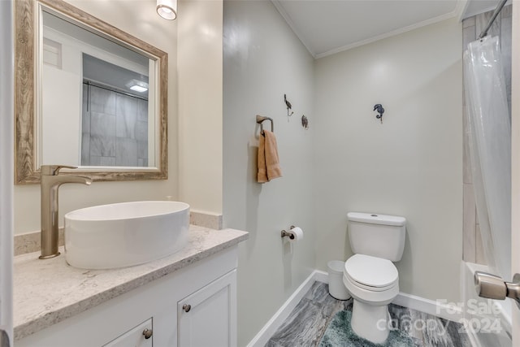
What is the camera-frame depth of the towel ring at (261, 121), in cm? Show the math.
Edge pixels: (256, 122), (273, 122)
Actual span parallel to the image plane ≈ 11.4 cm
Span in the image = 273 − 256 = 17 px
Focal length ≈ 210 px
Depth = focal length × actual span / span in the image = 210 × 11.4 / 17 = 140.8 cm
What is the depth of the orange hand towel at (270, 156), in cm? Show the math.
Edge pixels: (268, 129), (267, 182)
Actual span parallel to the image plane ≈ 33.3 cm
Span in the image = √((268 − 267)² + (182 − 129)²) = 53 px
Depth = focal length × actual span / span in the image = 210 × 33.3 / 53 = 131.9 cm
